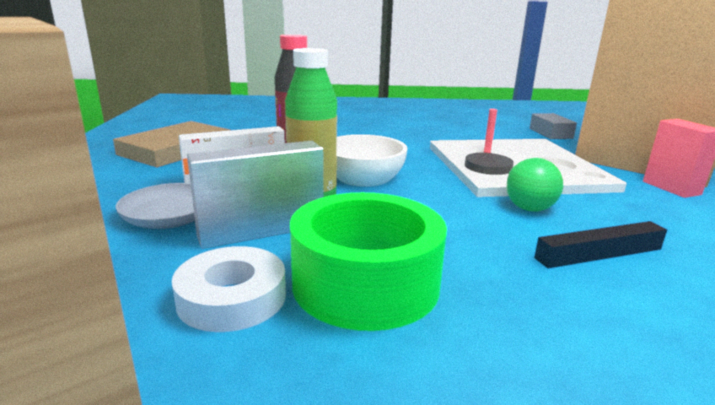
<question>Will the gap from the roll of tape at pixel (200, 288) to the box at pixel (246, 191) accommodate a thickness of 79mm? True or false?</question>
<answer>false</answer>
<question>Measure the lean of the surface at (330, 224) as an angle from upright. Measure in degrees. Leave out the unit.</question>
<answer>0</answer>
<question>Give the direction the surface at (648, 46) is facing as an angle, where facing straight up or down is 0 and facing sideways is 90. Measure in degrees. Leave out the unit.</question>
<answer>90</answer>
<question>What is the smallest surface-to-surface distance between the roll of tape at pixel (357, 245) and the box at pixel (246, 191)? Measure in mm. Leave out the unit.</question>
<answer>42</answer>
